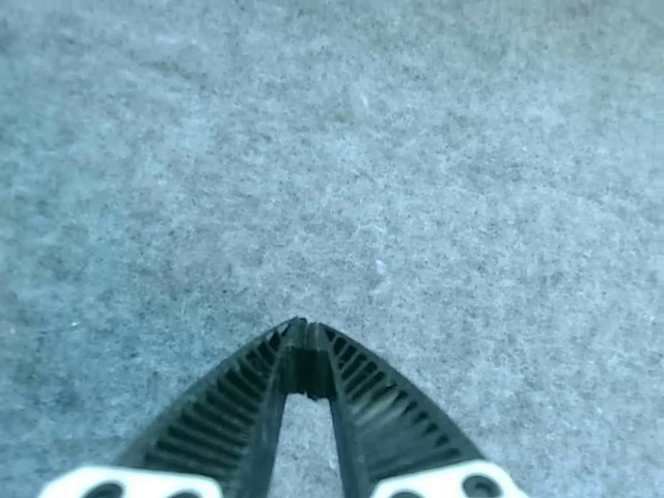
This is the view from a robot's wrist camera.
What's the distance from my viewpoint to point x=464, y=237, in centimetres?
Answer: 17.6cm
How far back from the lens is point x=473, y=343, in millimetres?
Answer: 164mm
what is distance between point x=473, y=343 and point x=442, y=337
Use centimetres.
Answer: 1.2cm
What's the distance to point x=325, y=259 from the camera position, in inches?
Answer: 6.4in
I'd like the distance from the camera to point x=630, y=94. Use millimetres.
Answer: 213mm
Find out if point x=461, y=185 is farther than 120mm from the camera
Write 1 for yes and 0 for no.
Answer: 1
